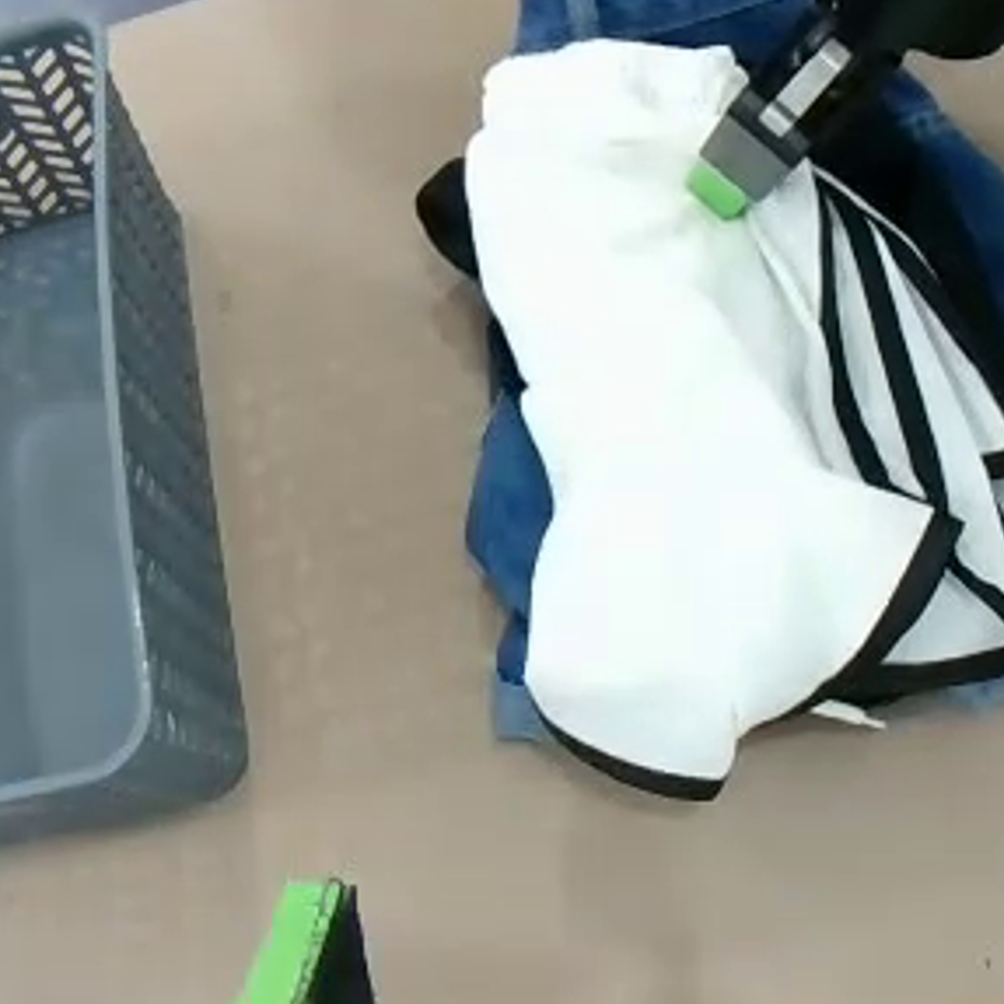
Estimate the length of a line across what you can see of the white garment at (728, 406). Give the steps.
True span ≈ 15.9 cm
Edges: (534, 430), (979, 376)
Span in pixels = √((979 - 534)² + (430 - 376)²) = 448 px
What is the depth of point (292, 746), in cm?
47.4
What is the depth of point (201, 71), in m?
0.580
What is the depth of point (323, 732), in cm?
47.5
